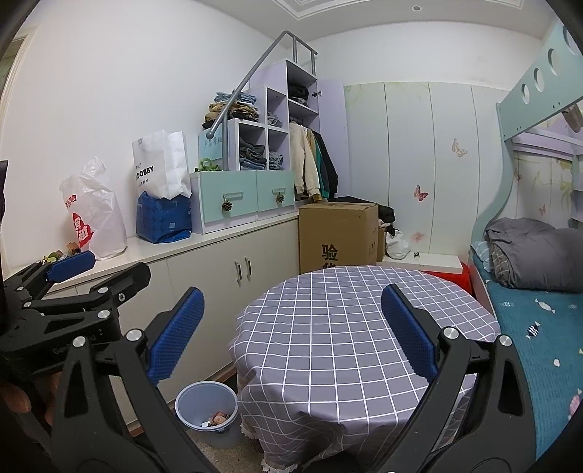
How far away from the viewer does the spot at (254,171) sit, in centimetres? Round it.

124 cm

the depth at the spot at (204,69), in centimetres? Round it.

122 cm

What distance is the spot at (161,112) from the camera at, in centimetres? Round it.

105 cm

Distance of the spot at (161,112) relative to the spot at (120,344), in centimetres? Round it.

141 cm

